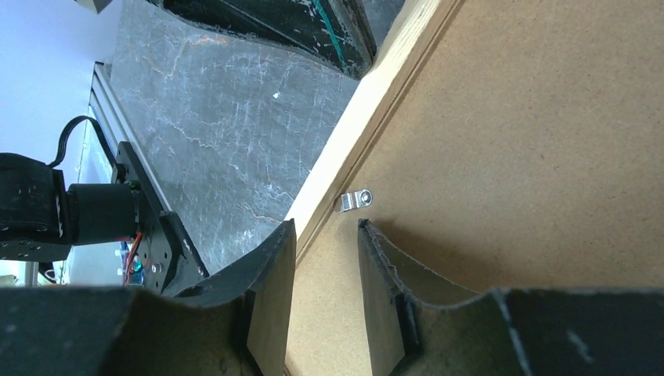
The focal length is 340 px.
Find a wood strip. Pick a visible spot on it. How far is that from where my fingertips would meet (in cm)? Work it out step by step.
Where the fingertips would meet: at (326, 227), depth ≈ 15.0 cm
Wood strip: at (420, 23), depth ≈ 12.3 cm
Ahead = object depth − fingertip depth = 12.3 − 15.0 = -2.7 cm
Right of the fingertips ≈ 3.5 cm
Down from the fingertips ≈ -7.7 cm
Straight-line distance = √(ahead² + right² + down²) = √((-2.7)² + 3.5² + (-7.7)²) = 8.9 cm
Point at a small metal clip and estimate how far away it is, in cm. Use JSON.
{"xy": [358, 199], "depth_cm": 15.7}
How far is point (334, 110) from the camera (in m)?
0.181
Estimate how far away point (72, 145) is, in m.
0.583
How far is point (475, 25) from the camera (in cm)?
11.9
